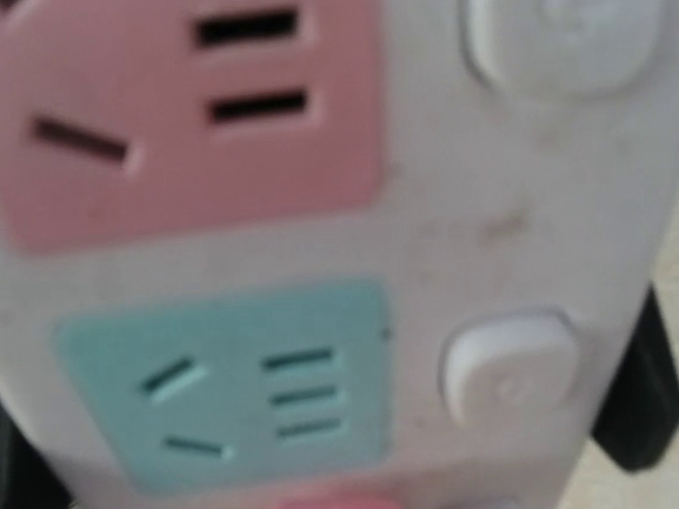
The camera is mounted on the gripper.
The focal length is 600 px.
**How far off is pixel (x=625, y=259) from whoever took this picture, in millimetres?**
61 mm

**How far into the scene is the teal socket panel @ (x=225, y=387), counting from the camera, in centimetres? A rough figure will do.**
6 cm

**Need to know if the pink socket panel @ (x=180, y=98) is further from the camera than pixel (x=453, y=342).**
Nope

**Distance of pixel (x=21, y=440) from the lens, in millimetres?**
64 mm

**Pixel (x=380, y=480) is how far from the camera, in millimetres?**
76 mm

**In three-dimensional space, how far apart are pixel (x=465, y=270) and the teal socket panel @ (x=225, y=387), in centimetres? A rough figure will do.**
3 cm

